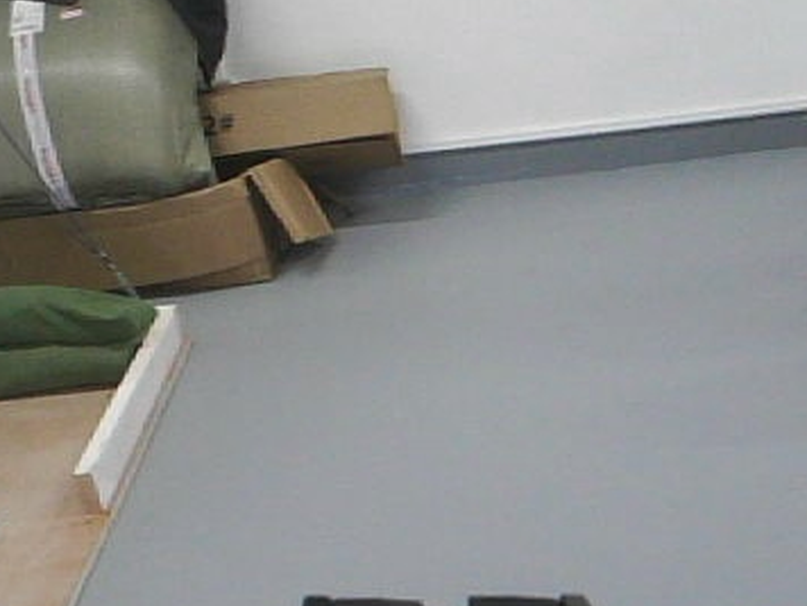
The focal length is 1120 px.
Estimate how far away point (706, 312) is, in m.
2.27
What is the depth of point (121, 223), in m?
2.55
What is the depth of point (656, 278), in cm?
244.3
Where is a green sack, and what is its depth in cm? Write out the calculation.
Pixel: (7, 316)
Edge pixels: (23, 287), (28, 346)
Size in the image = sqrt((28 - 23)^2 + (346 - 287)^2) = 59 px
Real size: about 11.6 cm
Depth = focal length * real size / size in the image = 1120 * 11.6 / 59 = 220.2 cm
